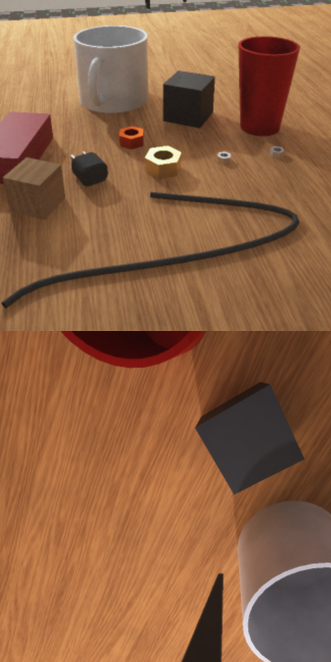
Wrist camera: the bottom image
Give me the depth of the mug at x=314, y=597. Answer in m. 0.229 meters.
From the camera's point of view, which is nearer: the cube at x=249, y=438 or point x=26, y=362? The cube at x=249, y=438.
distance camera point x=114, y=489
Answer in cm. 24.5 centimeters.
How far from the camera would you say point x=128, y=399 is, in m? 0.214 meters.
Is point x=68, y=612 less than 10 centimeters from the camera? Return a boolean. False
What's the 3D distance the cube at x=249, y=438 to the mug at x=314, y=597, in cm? 15.9 centimeters.
